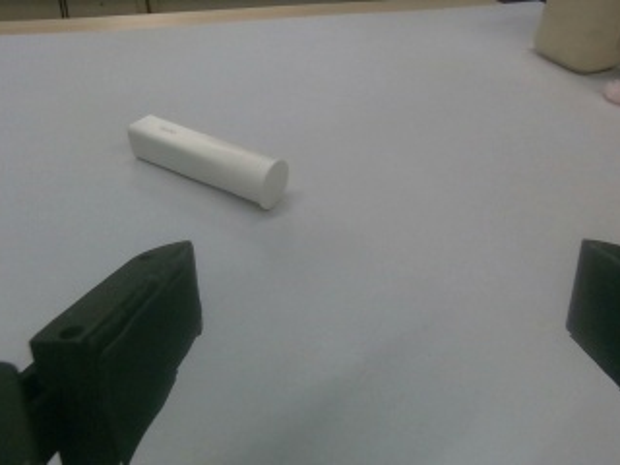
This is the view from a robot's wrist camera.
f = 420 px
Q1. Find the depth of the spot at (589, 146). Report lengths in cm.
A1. 30.0 cm.

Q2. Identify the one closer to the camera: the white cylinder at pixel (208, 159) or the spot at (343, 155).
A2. The white cylinder at pixel (208, 159).

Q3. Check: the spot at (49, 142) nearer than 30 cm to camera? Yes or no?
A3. Yes.

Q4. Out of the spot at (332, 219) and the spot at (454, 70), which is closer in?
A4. The spot at (332, 219).

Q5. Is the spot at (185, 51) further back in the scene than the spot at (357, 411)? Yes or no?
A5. Yes.

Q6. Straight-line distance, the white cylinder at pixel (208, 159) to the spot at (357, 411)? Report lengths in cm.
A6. 14.0 cm.

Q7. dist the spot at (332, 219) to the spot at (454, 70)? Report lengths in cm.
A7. 24.8 cm.

